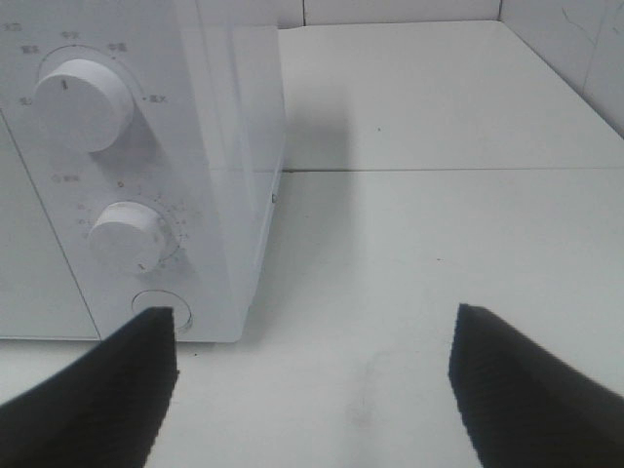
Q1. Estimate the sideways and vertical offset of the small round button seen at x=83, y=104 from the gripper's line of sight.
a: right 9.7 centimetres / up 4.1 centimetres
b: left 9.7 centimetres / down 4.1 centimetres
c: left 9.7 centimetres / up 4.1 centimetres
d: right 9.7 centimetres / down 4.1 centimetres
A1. c

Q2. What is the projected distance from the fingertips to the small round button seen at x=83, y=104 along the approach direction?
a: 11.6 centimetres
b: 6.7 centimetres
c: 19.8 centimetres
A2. a

